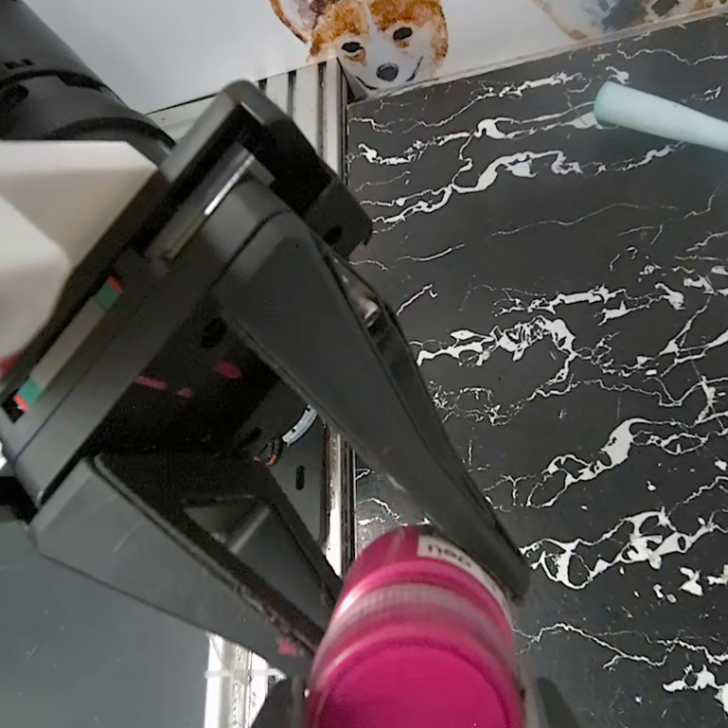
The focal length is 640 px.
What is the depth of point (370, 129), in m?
0.539
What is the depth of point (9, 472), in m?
0.127
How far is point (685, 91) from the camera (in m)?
0.478
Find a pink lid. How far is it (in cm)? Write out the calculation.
Position in the image: (417, 692)
Edge pixels: (310, 690), (519, 690)
Apparent size = 519 - 310 = 209 px
Physical size: about 2.8 cm
Distance = focal length * physical size / apparent size = 640 * 2.8 / 209 = 8.6 cm
